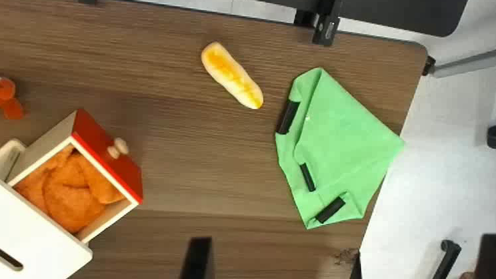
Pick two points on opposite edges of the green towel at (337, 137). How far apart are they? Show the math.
Actual size ≈ 15.6 cm
Opposite edges: (291, 190), (364, 108)
Size in the image = √((364 - 291)² + (190 - 108)²) = 110 px
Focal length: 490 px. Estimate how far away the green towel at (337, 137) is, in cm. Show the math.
Depth = focal length · actual size / size in the image = 490 · 15.6 / 110 = 69.5 cm
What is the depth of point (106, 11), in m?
0.561
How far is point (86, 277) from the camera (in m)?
0.756
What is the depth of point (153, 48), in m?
0.590
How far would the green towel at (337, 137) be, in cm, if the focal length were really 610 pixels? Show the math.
Depth = focal length · actual size / size in the image = 610 · 15.6 / 110 = 86.5 cm
